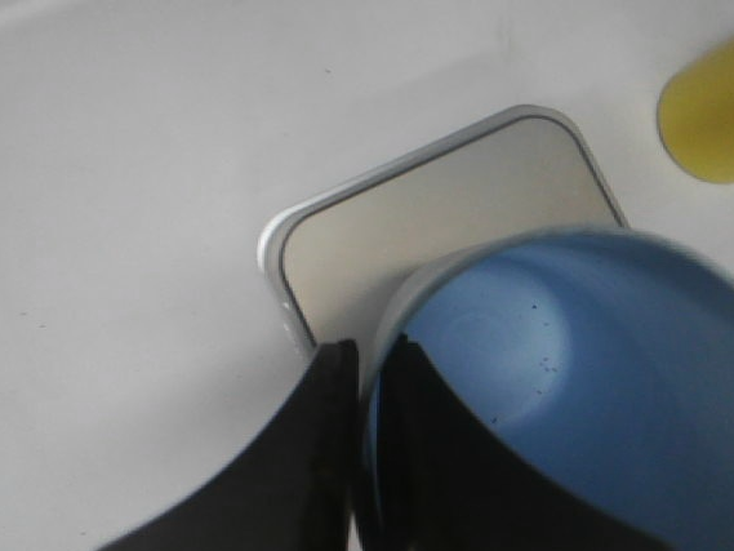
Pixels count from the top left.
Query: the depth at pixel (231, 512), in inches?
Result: 2.7 inches
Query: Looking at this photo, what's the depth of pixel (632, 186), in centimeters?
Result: 30.2 centimeters
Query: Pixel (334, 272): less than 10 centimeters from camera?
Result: no
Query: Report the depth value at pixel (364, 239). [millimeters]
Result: 248 millimeters
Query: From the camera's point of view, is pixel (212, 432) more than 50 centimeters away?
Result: no
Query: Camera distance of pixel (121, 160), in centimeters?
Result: 27.5 centimeters
